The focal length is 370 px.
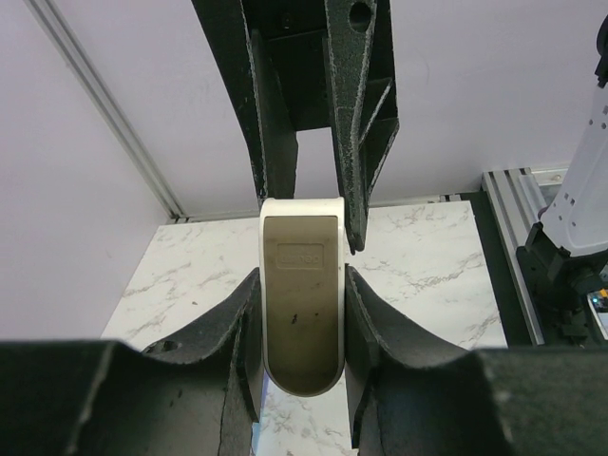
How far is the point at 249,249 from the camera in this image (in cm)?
77.4

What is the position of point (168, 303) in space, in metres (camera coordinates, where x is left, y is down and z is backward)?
(0.273, 0.144, -0.721)

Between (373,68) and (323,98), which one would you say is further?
(323,98)

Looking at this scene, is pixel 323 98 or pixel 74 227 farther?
pixel 74 227

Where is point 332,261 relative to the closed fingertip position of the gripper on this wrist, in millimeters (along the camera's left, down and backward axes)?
(-9, -8, 33)

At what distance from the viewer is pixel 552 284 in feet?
1.56

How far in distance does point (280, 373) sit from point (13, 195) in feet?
2.07

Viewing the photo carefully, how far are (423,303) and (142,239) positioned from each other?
2.022 feet

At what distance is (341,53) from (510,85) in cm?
64.2

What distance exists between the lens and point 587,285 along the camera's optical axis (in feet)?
1.47

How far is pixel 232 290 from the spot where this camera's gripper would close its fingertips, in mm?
586

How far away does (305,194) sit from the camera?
0.86 metres

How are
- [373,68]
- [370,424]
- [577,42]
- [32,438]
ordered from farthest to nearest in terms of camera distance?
[577,42]
[373,68]
[370,424]
[32,438]

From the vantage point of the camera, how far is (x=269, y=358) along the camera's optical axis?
12.3 centimetres

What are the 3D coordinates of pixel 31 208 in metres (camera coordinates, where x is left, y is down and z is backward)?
(0.444, -0.033, -0.589)

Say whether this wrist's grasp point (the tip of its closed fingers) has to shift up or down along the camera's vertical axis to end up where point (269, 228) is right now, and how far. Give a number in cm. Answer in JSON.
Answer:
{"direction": "up", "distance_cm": 1.9}

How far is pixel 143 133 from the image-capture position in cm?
79.1

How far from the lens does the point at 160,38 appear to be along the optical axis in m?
0.64

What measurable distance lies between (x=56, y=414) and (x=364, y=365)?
0.218 ft

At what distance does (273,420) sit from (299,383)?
0.46 meters

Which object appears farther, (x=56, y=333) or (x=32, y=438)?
(x=56, y=333)

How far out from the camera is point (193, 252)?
806 millimetres

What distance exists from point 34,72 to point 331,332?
0.73 meters

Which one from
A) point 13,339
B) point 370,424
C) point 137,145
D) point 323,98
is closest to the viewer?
point 370,424

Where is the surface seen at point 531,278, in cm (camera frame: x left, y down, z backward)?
(-34.2, 7.6, -57.0)

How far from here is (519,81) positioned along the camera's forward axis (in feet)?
2.08

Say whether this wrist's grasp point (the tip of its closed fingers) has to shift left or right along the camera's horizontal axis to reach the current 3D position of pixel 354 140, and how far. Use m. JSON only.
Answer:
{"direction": "right", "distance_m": 0.018}
